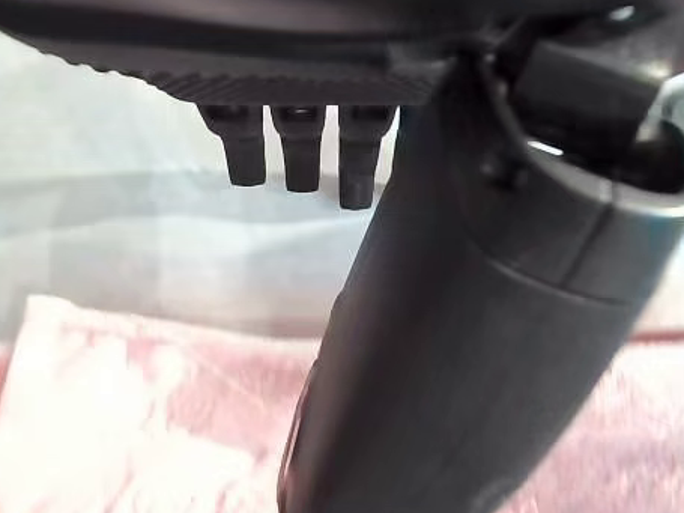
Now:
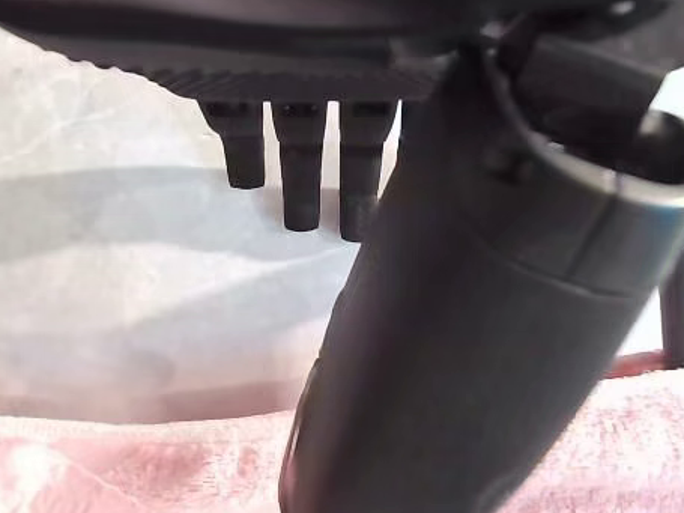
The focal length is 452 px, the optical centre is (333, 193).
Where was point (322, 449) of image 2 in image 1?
on the gripper
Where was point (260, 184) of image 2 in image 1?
on the gripper
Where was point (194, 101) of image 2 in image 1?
on the gripper
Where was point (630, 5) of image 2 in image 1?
on the gripper
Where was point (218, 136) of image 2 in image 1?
on the gripper
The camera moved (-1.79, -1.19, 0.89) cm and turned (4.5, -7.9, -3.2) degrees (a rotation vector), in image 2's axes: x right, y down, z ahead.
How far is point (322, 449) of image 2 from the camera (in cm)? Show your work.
In image 1: it moves with the camera, so can't triangulate
Depth by eye ≈ 7.5 cm
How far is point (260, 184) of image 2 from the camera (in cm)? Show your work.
In image 1: it moves with the camera, so can't triangulate
Depth by eye ≈ 6.3 cm
